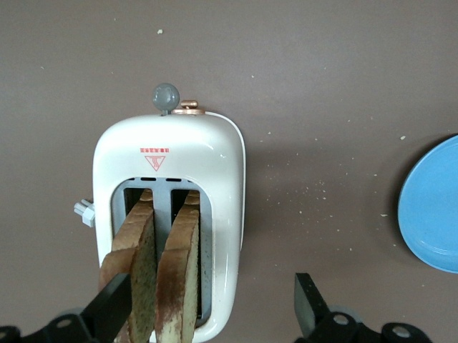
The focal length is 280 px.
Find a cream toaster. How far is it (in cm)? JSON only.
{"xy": [172, 186], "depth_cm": 23.6}
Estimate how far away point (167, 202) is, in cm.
24.0
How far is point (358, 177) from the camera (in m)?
0.38
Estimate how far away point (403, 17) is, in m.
0.34
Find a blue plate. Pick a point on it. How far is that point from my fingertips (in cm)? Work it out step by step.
Where the fingertips would meet: at (213, 279), depth ≈ 16.4 cm
Blue plate: at (433, 207), depth ≈ 37.9 cm
Ahead = object depth − fingertip depth = 37.9 − 16.4 = 21.5 cm
Right of the fingertips ≈ 28.9 cm
Down from the fingertips ≈ -1.7 cm
Total distance = √(ahead² + right² + down²) = √(21.5² + 28.9² + (-1.7)²) = 36.1 cm
